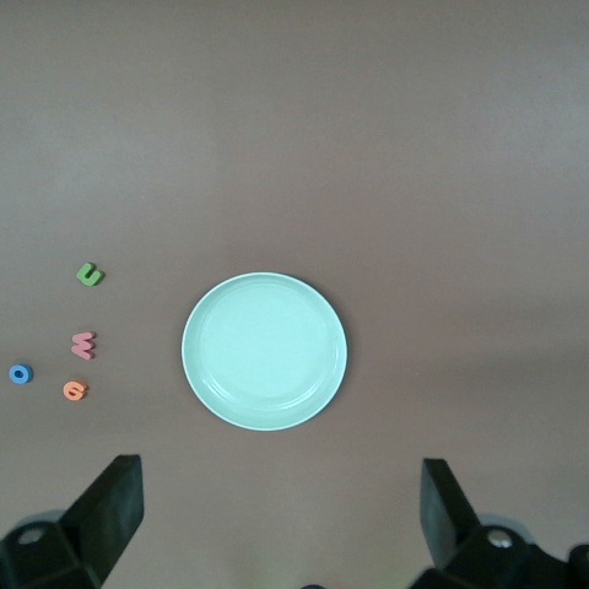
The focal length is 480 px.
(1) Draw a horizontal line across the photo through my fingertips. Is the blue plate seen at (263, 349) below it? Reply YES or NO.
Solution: NO.
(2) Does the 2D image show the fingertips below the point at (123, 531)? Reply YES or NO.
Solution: NO.
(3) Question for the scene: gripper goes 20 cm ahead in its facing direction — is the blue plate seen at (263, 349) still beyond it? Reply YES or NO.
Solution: YES.
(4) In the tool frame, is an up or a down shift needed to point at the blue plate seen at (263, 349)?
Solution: down
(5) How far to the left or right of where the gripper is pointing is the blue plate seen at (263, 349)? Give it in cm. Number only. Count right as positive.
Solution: -5.2
